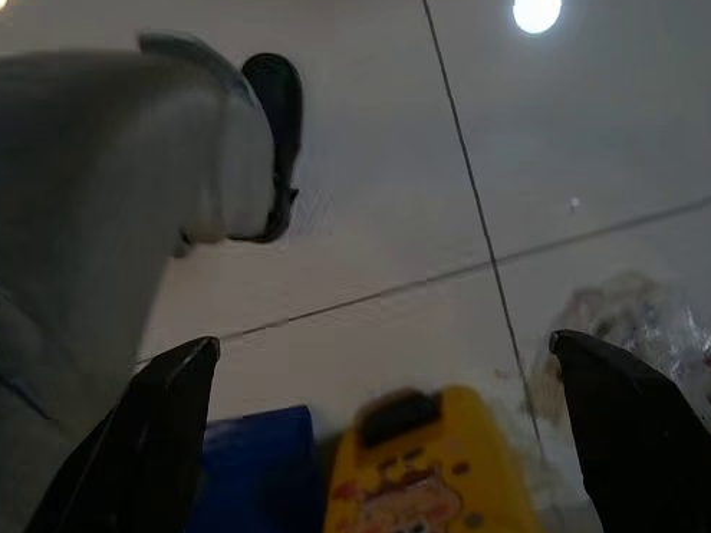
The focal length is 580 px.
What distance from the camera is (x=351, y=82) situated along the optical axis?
0.584 meters

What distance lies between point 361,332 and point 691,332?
36.6 centimetres

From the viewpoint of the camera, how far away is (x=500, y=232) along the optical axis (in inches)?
24.67

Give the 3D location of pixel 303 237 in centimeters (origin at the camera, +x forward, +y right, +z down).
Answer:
(64.6, -6.0, -3.3)

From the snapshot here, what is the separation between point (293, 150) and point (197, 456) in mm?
486

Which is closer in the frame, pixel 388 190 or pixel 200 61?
pixel 200 61

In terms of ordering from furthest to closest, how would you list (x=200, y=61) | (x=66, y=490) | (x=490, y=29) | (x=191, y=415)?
(x=490, y=29) > (x=200, y=61) > (x=191, y=415) > (x=66, y=490)

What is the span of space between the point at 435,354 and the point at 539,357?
0.117m

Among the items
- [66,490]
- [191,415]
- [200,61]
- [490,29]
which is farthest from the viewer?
[490,29]

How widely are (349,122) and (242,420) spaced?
14.38 inches

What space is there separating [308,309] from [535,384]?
0.277 metres

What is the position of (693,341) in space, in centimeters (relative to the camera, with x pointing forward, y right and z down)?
(64.4, 37.2, 8.2)

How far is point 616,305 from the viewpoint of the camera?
0.644 metres

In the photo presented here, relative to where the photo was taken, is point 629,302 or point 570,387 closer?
point 570,387

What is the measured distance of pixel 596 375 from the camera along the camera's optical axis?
0.099m

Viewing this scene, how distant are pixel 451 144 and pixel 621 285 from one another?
246mm

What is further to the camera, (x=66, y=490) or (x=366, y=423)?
(x=366, y=423)

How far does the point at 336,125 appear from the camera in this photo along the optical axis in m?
0.601

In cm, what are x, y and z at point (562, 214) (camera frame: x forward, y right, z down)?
(62.0, 22.0, -5.6)

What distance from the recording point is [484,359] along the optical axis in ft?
2.200

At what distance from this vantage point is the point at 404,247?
64.1 cm

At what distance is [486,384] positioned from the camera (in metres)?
0.678

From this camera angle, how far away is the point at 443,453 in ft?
1.878
